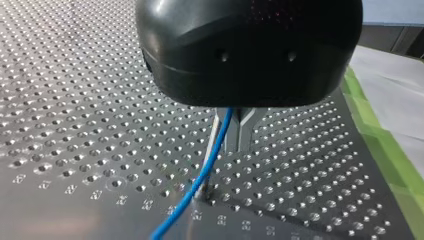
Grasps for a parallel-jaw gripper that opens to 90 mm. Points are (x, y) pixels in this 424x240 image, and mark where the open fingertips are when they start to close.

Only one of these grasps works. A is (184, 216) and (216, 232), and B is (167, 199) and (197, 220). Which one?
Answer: B

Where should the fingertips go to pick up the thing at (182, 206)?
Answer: [[156, 204], [205, 215]]

